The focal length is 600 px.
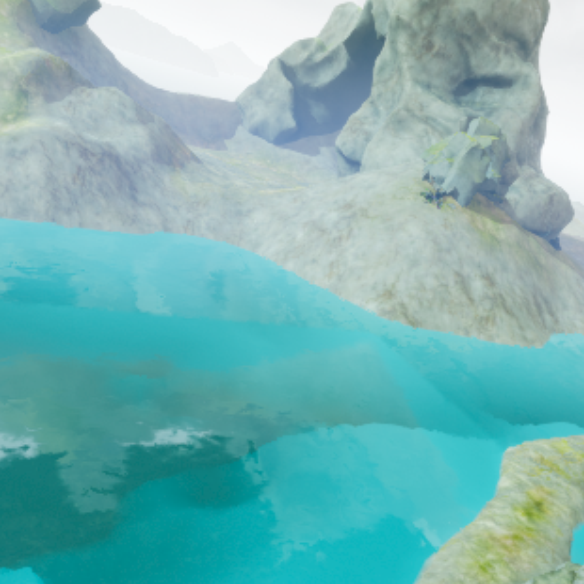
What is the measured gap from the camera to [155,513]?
2046 centimetres

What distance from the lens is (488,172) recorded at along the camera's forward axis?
4847cm

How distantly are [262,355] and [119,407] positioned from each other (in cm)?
855

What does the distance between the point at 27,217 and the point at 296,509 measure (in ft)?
84.4

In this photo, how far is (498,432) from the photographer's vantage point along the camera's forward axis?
3114cm

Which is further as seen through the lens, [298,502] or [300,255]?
[300,255]

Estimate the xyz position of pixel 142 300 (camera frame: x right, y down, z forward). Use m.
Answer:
(-8.77, 0.70, 35.26)

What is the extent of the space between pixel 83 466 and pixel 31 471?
260 centimetres

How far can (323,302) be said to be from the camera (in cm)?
3929

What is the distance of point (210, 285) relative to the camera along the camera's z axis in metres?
40.6

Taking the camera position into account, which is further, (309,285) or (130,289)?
(309,285)

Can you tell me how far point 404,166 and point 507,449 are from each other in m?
27.6

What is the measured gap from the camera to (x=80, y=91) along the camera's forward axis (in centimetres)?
4647

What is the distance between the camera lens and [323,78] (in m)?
70.2

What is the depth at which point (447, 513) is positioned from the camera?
2094 cm

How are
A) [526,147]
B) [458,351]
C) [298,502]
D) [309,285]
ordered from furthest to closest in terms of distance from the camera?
[526,147] → [309,285] → [458,351] → [298,502]

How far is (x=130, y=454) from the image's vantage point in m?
26.8

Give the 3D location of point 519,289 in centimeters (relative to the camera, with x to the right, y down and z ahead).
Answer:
(1585, 14, 4344)

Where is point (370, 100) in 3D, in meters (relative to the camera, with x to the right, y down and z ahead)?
(6.72, -16.12, 56.61)

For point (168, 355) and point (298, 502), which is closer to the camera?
point (298, 502)

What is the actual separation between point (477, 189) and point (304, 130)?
28.5 m

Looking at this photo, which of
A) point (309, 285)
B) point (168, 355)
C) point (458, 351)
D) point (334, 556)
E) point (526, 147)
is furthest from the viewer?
point (526, 147)

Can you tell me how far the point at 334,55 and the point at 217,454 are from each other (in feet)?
175
